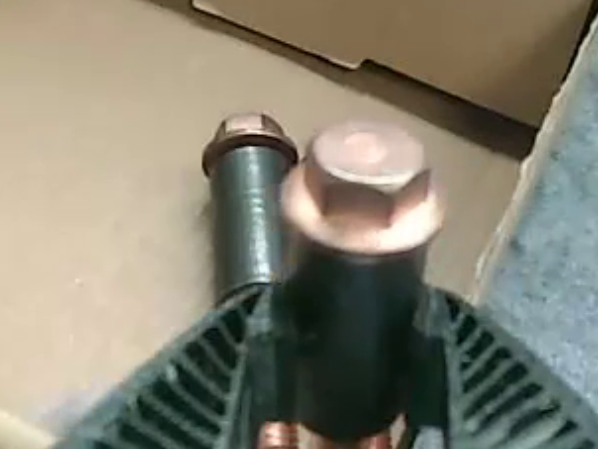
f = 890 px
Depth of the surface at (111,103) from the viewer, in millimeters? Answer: 222 millimeters
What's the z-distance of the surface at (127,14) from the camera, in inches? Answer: 9 inches
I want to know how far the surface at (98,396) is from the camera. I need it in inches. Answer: 7 inches
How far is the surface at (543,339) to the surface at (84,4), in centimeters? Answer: 15 centimeters
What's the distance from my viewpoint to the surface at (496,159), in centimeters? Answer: 21 centimeters
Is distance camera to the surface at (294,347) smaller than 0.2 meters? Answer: yes
